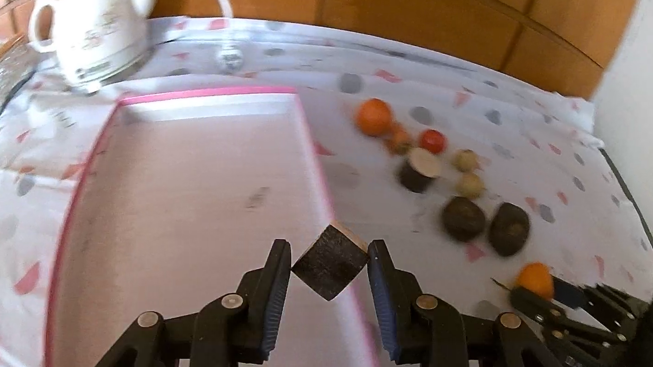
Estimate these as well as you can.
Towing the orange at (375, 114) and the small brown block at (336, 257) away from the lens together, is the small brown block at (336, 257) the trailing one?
Yes.
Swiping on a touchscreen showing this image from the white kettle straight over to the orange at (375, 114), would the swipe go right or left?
Right.
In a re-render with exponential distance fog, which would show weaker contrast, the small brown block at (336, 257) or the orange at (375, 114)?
The orange.
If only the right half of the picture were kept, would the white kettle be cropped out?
Yes.
